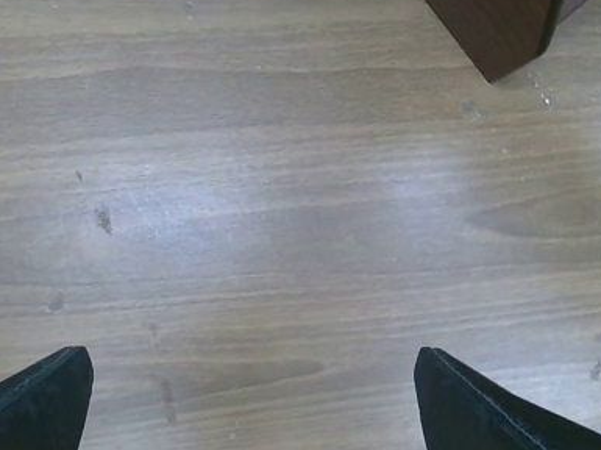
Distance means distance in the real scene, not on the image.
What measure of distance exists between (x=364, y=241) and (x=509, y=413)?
216 millimetres

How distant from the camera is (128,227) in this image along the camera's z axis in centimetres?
29.9

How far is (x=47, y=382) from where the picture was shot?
0.390ft

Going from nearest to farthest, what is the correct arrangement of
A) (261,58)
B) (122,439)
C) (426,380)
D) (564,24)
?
(426,380), (122,439), (261,58), (564,24)

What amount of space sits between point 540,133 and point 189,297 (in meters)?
0.201

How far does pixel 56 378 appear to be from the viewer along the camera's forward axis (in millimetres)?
124

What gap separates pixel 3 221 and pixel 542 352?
0.282 metres

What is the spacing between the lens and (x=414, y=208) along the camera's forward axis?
1.044 feet

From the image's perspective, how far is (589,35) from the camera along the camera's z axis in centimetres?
33.7

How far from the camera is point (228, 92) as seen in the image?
1.017ft

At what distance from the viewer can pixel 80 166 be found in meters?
0.298

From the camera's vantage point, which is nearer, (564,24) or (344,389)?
(344,389)

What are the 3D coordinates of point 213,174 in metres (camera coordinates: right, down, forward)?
(-0.044, -0.025, 0.306)

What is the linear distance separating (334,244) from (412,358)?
7.1 centimetres

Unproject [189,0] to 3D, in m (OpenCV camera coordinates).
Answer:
(-0.055, -0.110, 0.311)

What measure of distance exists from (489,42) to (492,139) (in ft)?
0.160

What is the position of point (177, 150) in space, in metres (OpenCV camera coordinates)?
(-0.061, -0.036, 0.305)

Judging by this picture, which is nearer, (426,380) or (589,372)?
(426,380)

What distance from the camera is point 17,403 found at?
105 mm

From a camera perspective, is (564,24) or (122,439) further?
(564,24)

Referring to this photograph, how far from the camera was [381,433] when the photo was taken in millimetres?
308

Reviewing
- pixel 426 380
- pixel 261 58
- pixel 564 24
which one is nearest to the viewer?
pixel 426 380

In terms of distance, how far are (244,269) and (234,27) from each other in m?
0.120
